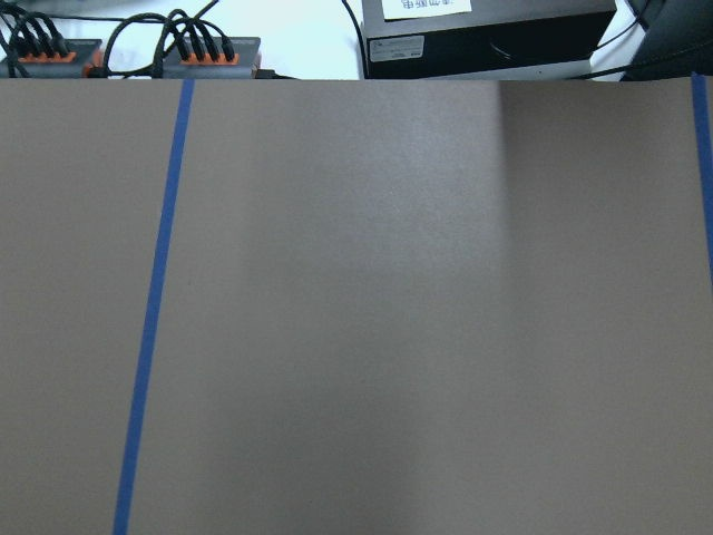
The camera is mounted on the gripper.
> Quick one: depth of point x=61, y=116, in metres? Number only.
0.423
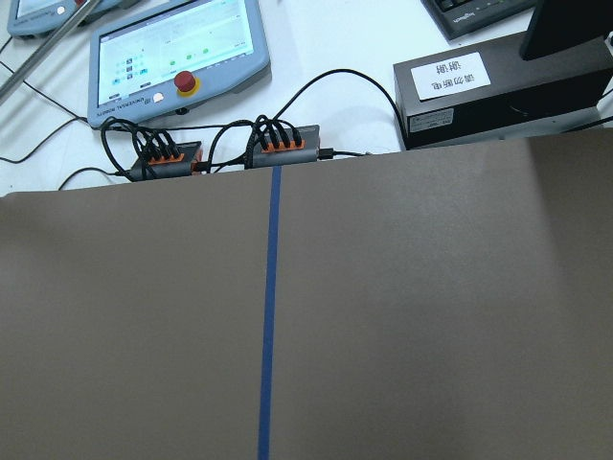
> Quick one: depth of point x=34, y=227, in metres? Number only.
0.527
